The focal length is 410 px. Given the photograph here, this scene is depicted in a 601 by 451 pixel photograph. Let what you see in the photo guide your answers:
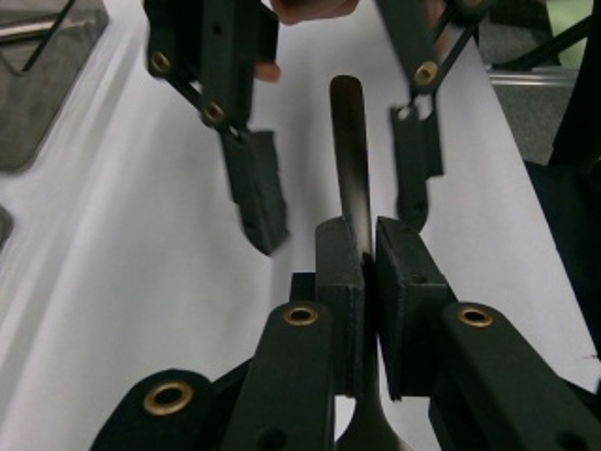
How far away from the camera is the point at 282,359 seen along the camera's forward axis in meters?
0.061

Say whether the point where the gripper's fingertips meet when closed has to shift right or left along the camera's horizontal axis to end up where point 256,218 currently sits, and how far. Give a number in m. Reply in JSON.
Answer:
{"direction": "left", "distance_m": 0.032}

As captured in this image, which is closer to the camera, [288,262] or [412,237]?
[412,237]

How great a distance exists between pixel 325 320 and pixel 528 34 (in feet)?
4.692

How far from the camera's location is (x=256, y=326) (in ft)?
0.563

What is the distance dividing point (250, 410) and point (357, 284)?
33 mm

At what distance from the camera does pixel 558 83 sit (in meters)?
0.993

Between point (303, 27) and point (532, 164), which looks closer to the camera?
point (303, 27)

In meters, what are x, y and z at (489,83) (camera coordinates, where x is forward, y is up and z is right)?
(0.252, 0.091, 0.120)

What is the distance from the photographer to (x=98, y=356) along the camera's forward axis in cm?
16.8

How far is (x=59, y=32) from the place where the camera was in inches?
9.53

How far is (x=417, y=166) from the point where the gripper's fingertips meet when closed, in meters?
0.037

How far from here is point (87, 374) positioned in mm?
164

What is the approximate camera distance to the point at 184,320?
0.174 m

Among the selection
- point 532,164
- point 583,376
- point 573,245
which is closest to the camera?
point 583,376

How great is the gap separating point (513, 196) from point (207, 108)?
0.522ft

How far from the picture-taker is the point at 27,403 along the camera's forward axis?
159mm

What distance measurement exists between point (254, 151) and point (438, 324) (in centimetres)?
8.4

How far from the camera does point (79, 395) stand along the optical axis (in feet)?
0.524

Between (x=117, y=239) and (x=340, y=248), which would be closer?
(x=340, y=248)

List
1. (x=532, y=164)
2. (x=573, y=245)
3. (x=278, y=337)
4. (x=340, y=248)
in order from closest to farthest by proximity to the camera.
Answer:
1. (x=278, y=337)
2. (x=340, y=248)
3. (x=573, y=245)
4. (x=532, y=164)

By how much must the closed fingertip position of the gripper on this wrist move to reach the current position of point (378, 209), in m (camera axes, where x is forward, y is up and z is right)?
(0.090, 0.016, 0.022)

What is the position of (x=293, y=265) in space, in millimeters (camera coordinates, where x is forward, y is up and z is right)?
(186, -18, -3)

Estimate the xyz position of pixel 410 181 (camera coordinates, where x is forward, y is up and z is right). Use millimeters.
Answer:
(131, 14, 36)

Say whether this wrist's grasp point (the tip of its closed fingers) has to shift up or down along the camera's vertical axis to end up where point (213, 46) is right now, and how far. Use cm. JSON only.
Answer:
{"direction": "up", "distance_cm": 6.2}

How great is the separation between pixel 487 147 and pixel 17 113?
24.7 centimetres

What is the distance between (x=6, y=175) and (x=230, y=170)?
0.504 ft
